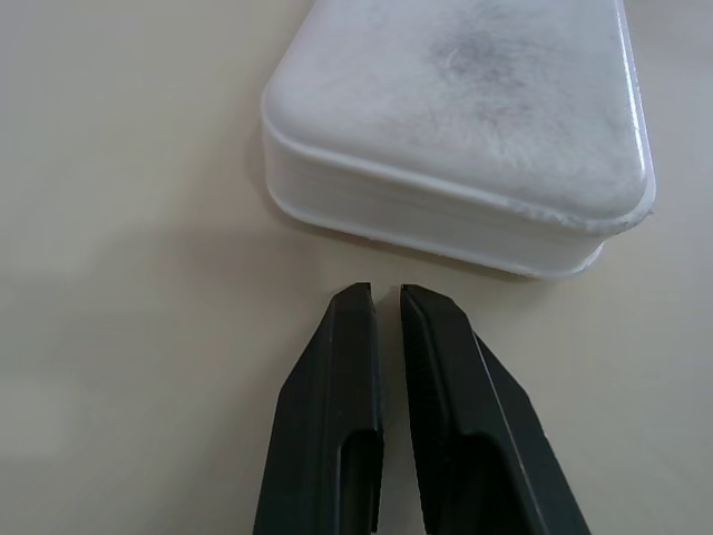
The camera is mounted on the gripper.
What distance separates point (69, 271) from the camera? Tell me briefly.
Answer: Looking through the camera, point (69, 271) is about 0.099 m away.
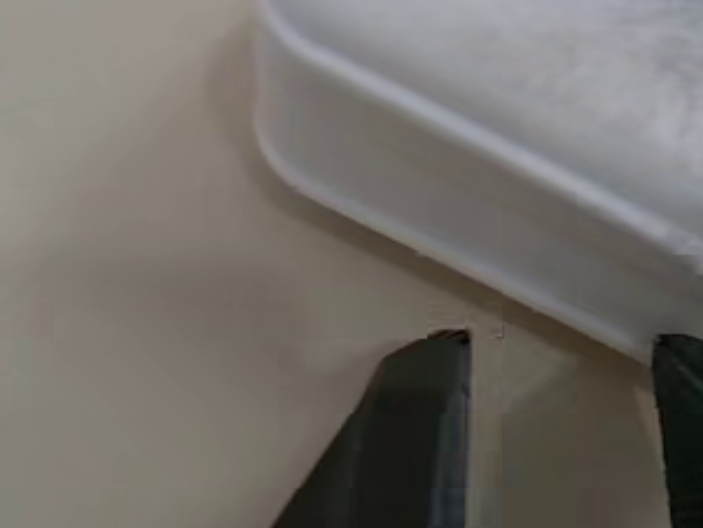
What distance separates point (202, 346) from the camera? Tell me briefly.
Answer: Looking through the camera, point (202, 346) is about 0.109 m away.
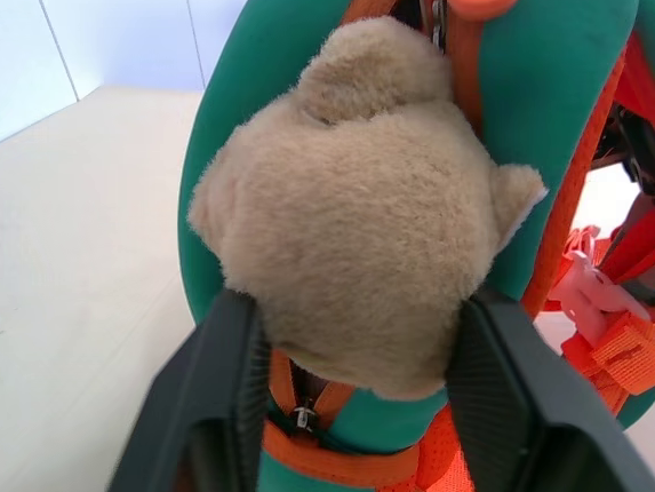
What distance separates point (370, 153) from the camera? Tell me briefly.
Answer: Looking through the camera, point (370, 153) is about 0.079 m away.
